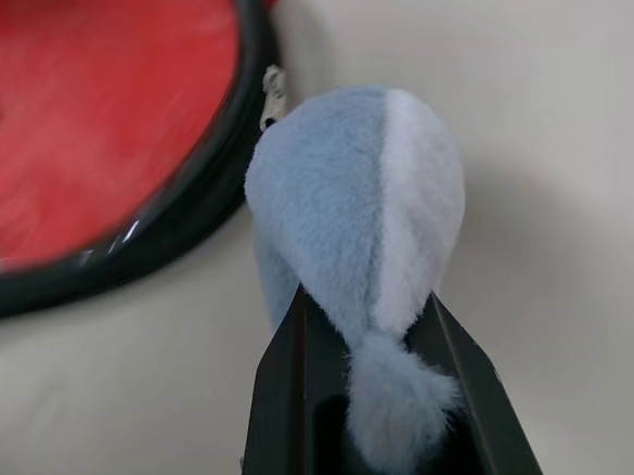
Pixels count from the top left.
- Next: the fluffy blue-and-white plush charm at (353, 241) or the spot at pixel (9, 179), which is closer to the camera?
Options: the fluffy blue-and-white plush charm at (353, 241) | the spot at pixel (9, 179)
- the fluffy blue-and-white plush charm at (353, 241)
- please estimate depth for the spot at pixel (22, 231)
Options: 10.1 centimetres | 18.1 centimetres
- 18.1 centimetres
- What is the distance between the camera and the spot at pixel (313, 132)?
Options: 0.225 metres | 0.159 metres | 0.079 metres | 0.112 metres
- 0.079 metres
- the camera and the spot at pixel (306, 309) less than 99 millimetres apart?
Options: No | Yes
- Yes
